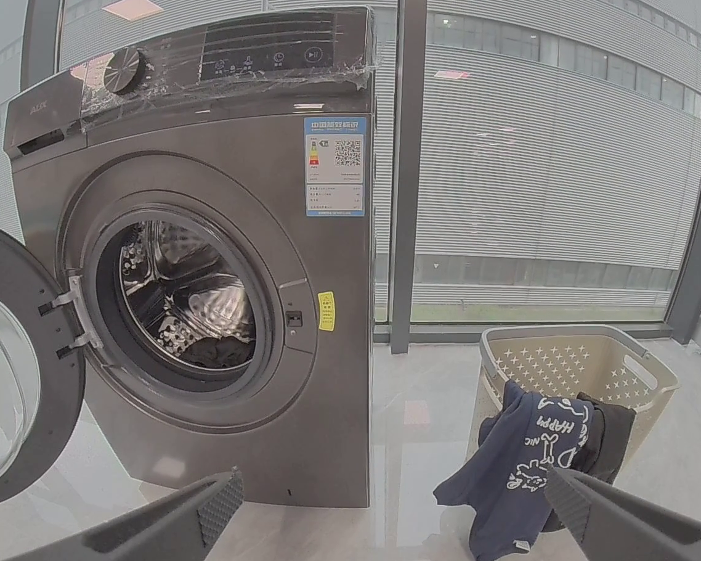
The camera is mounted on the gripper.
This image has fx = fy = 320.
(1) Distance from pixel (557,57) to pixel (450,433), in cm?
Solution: 132.6 centimetres
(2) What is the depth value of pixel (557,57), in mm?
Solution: 883 millimetres
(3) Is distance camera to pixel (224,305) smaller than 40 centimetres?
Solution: Nope
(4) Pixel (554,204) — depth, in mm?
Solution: 1083 millimetres
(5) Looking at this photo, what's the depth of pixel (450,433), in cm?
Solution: 77.7 centimetres
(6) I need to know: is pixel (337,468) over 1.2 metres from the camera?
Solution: Nope
